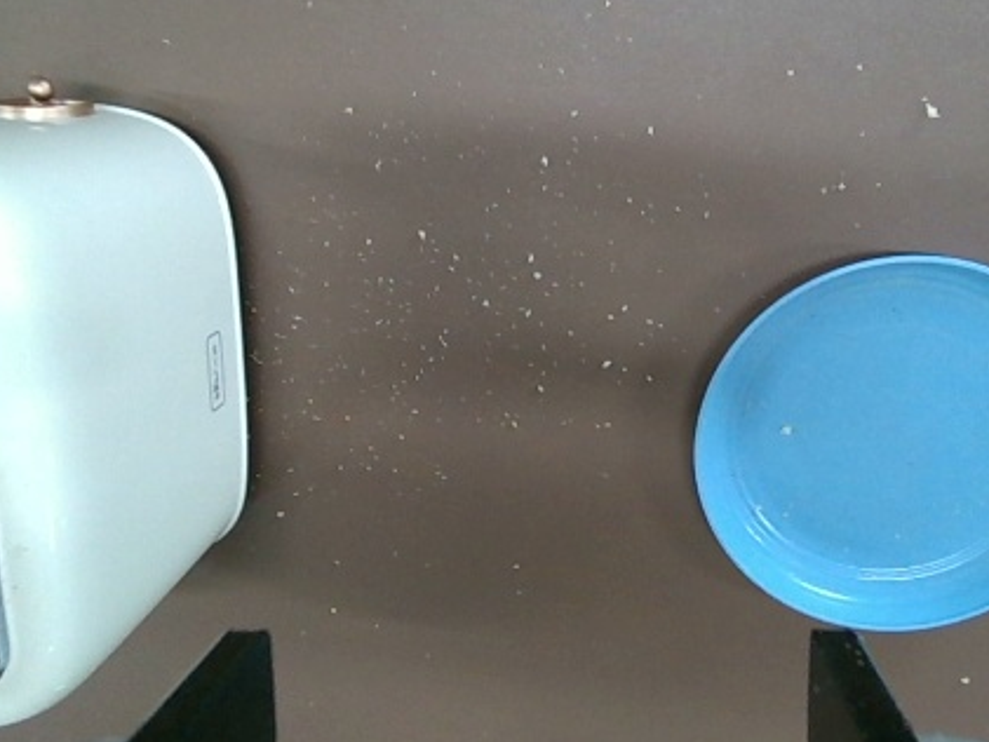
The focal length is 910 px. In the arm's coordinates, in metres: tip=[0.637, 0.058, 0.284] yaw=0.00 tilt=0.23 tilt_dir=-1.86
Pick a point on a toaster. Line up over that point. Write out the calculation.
Toaster: pixel (43, 376)
Going straight down, the gripper lands at: (619, 250)
Offset right in the picture ≈ -0.188 m
Offset up in the picture ≈ -0.003 m
Picture right, in the arm's axes = (cos(yaw), sin(yaw)) = (cos(0.00), sin(0.00)) = (1.000, 0.000)
Picture up, in the arm's axes = (-sin(yaw), cos(yaw)) = (0.000, 1.000)
Move = offset right × picture right + offset up × picture up = -0.188 × (1.000, 0.000) + (-0.003) × (0.000, 1.000) = (-0.188, -0.003) m
Target = tip + move = (0.637, 0.058) + (-0.188, -0.003) = (0.449, 0.055) m
Length of the move = √((-0.188)² + (-0.003)²) = 0.188 m
Lined up already (within 0.02 m)? 0.188 ≥ 0.02, so no
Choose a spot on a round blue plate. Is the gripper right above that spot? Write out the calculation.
Round blue plate: pixel (905, 442)
Going straight down, the gripper lands at: (619, 250)
Offset right in the picture ≈ 0.141 m
Offset up in the picture ≈ -0.098 m
Picture right, in the arm's axes = (cos(yaw), sin(yaw)) = (cos(0.00), sin(0.00)) = (1.000, 0.000)
Picture up, in the arm's axes = (-sin(yaw), cos(yaw)) = (0.000, 1.000)
Move = offset right × picture right + offset up × picture up = 0.141 × (1.000, 0.000) + (-0.098) × (0.000, 1.000) = (0.141, -0.098) m
Target = tip + move = (0.637, 0.058) + (0.141, -0.098) = (0.778, -0.040) m
Length of the move = √(0.141² + (-0.098)²) = 0.172 m
Lined up (within 0.02 m)? 0.172 ≥ 0.02, so no
